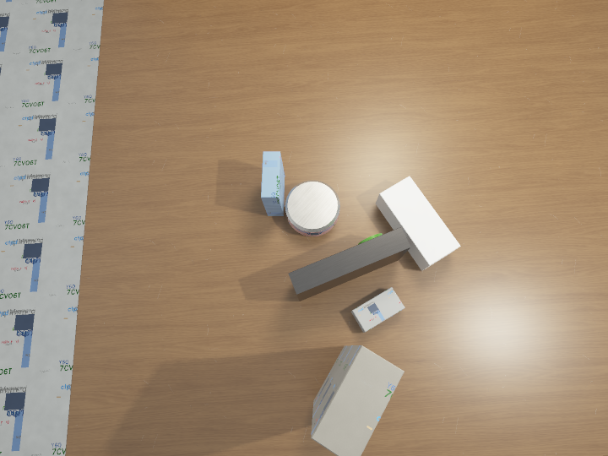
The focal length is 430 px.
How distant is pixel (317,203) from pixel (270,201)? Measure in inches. 3 inches
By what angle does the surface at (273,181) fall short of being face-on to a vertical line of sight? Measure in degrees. 0°
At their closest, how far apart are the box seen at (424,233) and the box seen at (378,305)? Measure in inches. 2 inches
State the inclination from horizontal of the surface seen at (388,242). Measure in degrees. 0°
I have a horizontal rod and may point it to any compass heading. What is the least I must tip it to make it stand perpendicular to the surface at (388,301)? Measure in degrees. 90°
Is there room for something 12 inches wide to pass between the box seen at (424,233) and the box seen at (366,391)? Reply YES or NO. NO
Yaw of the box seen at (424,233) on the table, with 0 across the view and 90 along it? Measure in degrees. 59°
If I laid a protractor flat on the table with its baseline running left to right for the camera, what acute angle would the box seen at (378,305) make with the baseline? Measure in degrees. 30°
